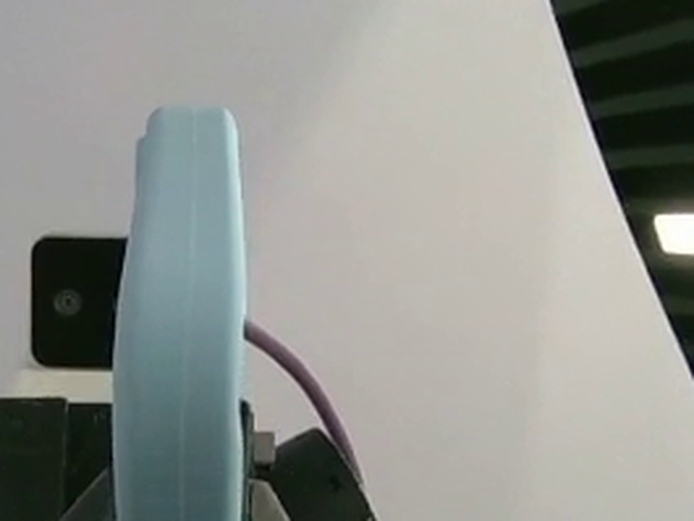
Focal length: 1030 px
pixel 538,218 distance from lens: 95.4 centimeters
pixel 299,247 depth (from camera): 86.9 centimeters
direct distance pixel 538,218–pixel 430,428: 21.0 centimeters
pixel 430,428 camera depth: 91.5 centimeters
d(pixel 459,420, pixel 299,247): 21.4 centimeters
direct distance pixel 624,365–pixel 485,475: 16.9 centimeters
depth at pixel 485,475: 93.3 centimeters
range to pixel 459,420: 92.5 centimeters
